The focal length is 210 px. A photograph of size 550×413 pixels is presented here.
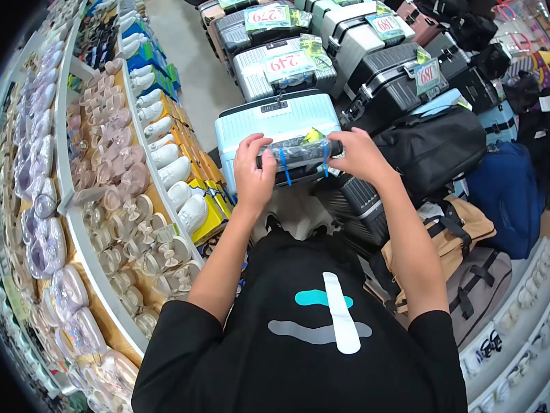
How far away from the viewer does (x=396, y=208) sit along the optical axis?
318 millimetres

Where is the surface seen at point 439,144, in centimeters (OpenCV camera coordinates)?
(44.3, -17.3, 42.8)

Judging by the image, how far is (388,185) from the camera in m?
0.33

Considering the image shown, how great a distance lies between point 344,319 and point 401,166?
46.2 centimetres

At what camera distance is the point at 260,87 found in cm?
74.3

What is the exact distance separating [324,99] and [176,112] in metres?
0.89

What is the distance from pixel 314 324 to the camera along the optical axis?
0.860ft

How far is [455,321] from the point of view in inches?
17.79

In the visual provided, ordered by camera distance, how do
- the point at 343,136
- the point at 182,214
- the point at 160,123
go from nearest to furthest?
the point at 343,136
the point at 182,214
the point at 160,123

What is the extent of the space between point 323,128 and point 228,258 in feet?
1.79

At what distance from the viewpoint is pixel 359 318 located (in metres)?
0.27

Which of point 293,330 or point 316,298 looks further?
point 316,298

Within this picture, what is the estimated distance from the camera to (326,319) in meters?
0.27

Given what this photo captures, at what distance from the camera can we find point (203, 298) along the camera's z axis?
1.124 feet

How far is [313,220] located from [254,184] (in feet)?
3.49

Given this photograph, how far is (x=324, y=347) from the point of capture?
22.1 cm

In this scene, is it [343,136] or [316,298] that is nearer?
[316,298]

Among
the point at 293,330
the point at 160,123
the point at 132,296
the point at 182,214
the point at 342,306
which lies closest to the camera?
the point at 293,330

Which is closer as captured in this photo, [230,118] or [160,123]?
[230,118]

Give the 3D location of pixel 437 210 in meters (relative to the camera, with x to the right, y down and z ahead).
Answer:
(0.570, 0.014, 0.588)

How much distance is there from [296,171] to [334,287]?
0.48m

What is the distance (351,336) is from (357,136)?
1.102 ft

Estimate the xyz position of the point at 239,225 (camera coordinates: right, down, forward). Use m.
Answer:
(-0.065, 0.035, 0.379)
